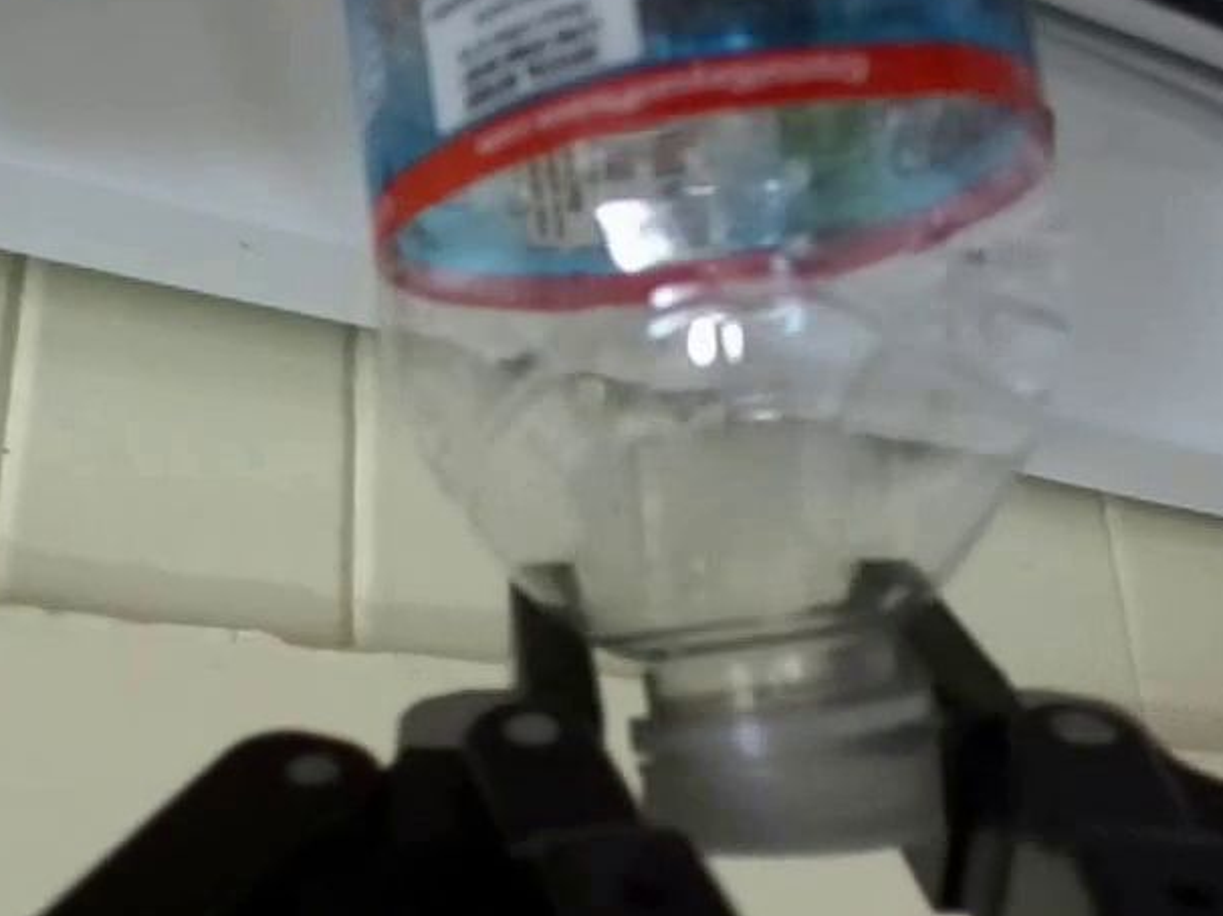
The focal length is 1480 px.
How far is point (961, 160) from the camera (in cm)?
12.2
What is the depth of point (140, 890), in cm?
10.3
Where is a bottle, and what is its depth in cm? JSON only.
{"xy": [703, 116], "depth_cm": 12.1}
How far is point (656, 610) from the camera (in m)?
0.14
